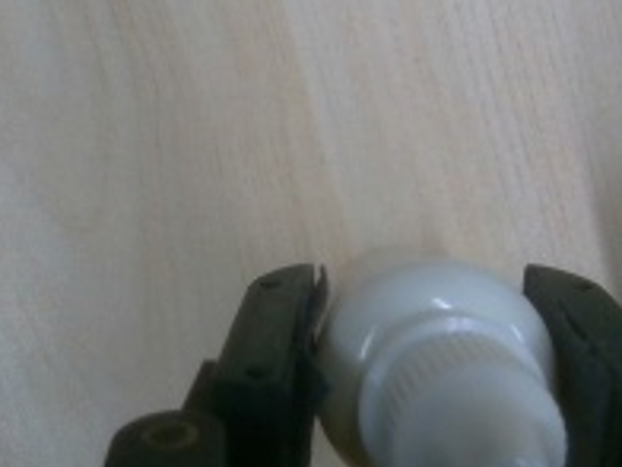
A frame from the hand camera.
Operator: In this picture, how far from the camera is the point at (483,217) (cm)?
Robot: Estimated at 13.3 cm.
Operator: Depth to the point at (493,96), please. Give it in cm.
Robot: 13.1 cm from the camera.
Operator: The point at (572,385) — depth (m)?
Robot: Close to 0.082 m.
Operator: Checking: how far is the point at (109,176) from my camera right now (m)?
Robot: Looks like 0.133 m.
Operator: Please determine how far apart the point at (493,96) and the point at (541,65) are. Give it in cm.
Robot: Straight line: 1.1 cm.
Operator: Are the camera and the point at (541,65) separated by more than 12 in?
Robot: No.
